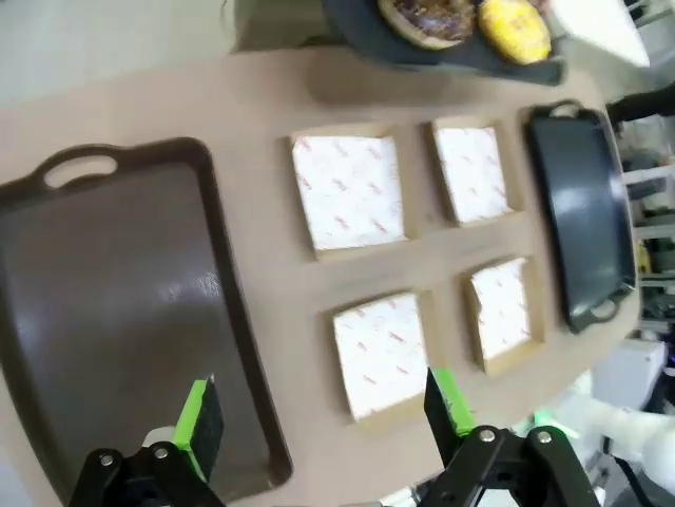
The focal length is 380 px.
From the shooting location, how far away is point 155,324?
14.11 inches

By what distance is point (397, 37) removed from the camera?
31.8 centimetres

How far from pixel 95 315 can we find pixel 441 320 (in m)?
0.41

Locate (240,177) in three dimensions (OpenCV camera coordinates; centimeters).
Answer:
(-10.3, -8.7, 39.7)

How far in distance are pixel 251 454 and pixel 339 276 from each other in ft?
0.76

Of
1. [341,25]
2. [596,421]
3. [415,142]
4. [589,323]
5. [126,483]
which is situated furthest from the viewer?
[596,421]

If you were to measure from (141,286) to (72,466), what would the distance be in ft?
0.78

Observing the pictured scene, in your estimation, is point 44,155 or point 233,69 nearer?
point 44,155

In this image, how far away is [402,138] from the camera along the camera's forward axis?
1.533ft

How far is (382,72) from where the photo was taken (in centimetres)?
46.1

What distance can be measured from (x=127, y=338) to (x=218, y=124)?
0.25 metres

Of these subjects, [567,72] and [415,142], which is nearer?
[415,142]

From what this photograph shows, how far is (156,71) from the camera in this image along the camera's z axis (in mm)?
364

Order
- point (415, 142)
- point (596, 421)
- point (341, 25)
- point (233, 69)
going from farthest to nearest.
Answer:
1. point (596, 421)
2. point (415, 142)
3. point (233, 69)
4. point (341, 25)

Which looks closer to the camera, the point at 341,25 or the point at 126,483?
the point at 126,483

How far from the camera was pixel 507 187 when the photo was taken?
528 mm

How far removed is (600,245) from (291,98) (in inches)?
24.01

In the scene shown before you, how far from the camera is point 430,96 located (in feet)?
1.59

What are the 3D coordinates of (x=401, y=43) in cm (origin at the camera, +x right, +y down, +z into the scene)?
(6.1, -20.3, 31.9)

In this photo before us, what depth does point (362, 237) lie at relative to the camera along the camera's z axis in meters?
0.44

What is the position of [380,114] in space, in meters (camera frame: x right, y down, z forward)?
(0.055, -0.182, 0.458)

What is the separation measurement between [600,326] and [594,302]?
6.4 centimetres

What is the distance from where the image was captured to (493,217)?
1.664ft
